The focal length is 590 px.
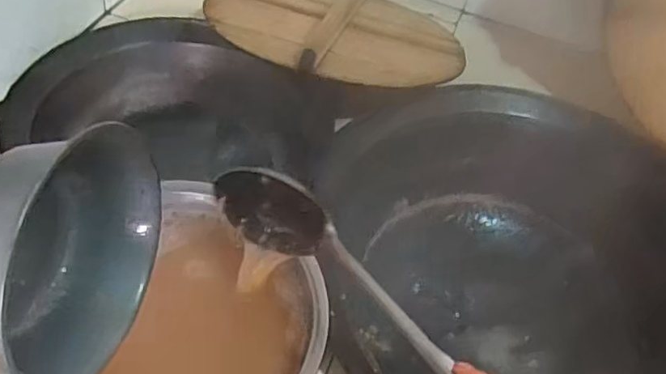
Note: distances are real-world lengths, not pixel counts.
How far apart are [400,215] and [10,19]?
0.603m

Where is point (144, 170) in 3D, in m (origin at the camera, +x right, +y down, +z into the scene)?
(-0.142, -0.013, 0.443)

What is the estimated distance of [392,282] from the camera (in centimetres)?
85.0

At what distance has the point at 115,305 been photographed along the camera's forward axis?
45.9 cm

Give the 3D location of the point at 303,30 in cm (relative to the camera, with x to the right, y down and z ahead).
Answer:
(-4.1, -21.6, 80.9)

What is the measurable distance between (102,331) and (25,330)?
0.052 meters

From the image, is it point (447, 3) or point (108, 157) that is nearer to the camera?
point (108, 157)

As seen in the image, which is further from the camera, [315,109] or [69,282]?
[315,109]

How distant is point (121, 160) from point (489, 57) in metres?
0.712

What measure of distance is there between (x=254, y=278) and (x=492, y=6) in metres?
0.743

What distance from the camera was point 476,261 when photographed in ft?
3.135

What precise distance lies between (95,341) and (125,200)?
108 millimetres

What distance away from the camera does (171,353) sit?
56.5 cm

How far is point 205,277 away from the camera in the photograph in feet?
1.923

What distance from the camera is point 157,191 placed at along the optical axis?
46.2cm

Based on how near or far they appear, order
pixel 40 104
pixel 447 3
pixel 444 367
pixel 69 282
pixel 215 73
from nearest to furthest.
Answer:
pixel 444 367 < pixel 69 282 < pixel 40 104 < pixel 215 73 < pixel 447 3

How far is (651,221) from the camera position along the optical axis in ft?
2.706

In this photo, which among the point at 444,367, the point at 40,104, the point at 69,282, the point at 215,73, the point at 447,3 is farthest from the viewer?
the point at 447,3

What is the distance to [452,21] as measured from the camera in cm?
107.5

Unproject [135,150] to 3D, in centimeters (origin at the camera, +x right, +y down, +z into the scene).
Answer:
(-14.4, -2.6, 42.9)

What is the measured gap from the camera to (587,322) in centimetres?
88.9

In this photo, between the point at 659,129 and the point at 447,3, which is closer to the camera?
the point at 659,129

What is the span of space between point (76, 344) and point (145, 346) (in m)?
0.134
